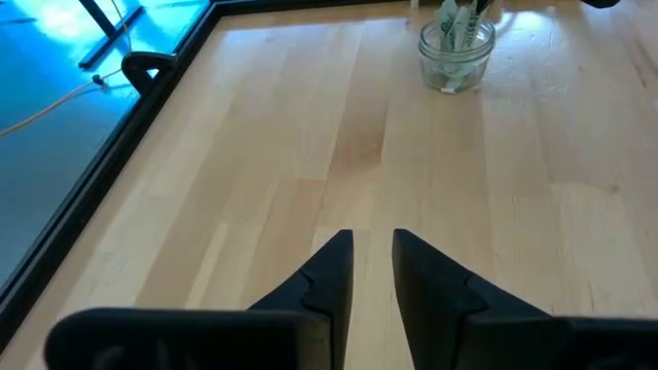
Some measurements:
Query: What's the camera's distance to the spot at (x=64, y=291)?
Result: Around 297 millimetres.
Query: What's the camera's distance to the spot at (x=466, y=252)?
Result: Around 253 millimetres.
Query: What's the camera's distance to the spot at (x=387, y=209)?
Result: Around 287 millimetres.
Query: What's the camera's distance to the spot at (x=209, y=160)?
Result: Around 359 millimetres.
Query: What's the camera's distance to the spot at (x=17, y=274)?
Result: Around 298 millimetres.
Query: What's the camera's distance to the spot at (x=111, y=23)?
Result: Around 2674 millimetres.
